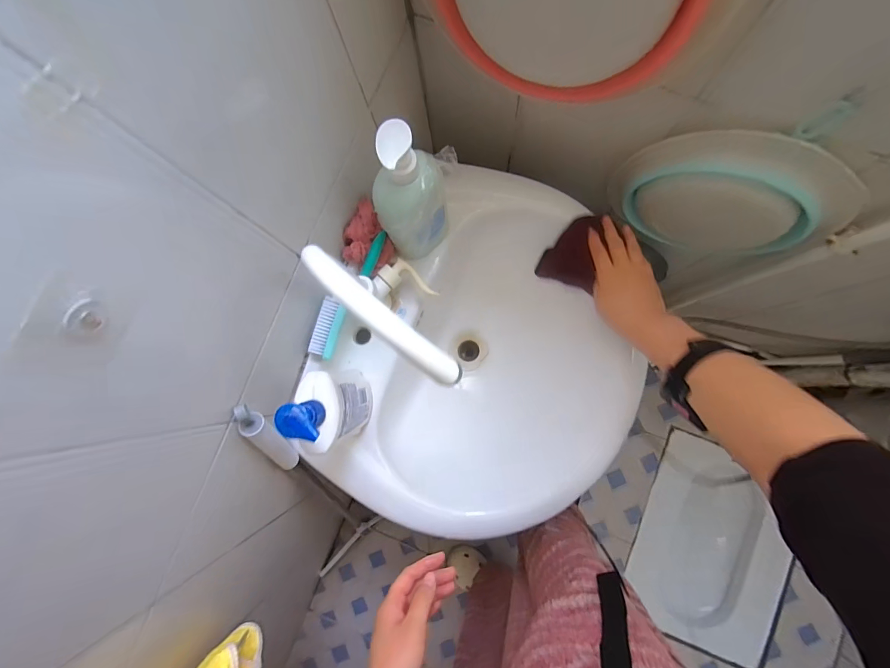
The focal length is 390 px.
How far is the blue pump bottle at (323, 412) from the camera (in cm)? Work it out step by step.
Opposite edges: (275, 413), (371, 413)
Real size ≈ 11.4 cm
Apparent size = 371 - 275 = 96 px
Depth = focal length × real size / apparent size = 390 × 11.4 / 96 = 46.3 cm
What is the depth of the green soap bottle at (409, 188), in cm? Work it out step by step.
Opposite edges: (404, 120), (408, 259)
Real size ≈ 16.4 cm
Apparent size = √((408 - 404)² + (259 - 120)²) = 139 px
Depth = focal length × real size / apparent size = 390 × 16.4 / 139 = 46.0 cm
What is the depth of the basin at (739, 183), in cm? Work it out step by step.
Opposite edges: (624, 219), (848, 166)
Real size ≈ 31.6 cm
Apparent size = √((848 - 624)² + (219 - 166)²) = 230 px
Depth = focal length × real size / apparent size = 390 × 31.6 / 230 = 53.6 cm
